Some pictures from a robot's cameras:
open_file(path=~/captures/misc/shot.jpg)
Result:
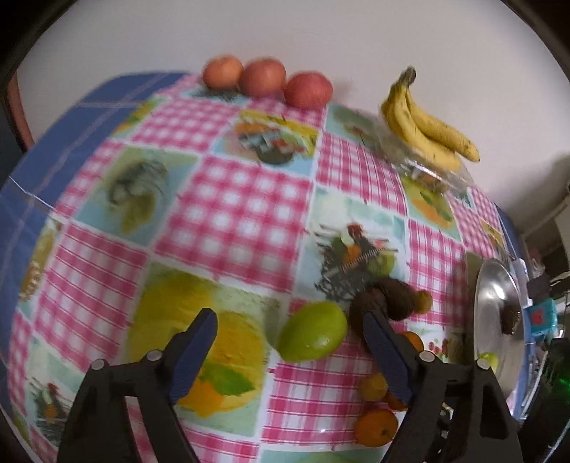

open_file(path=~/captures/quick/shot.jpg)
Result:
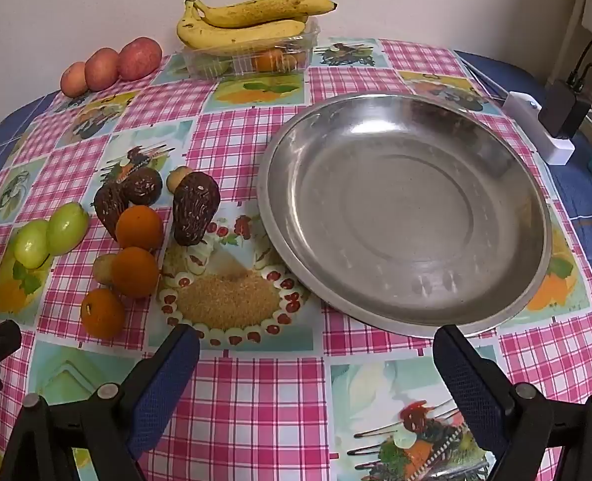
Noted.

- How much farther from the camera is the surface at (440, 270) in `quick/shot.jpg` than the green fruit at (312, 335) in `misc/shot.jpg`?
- 7 cm
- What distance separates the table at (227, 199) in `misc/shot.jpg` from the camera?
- 20 cm
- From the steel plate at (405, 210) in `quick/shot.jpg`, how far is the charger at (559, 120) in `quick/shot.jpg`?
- 24 cm
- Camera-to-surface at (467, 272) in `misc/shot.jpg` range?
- 24 cm
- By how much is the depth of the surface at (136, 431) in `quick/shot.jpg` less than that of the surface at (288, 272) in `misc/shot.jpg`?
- 13 cm
